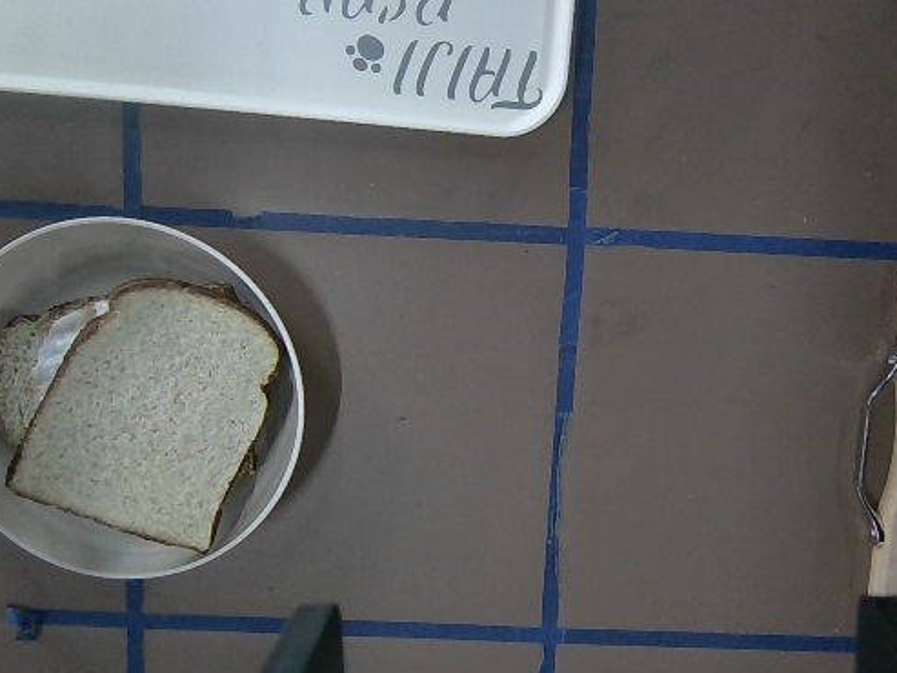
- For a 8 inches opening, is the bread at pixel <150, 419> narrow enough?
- Yes.
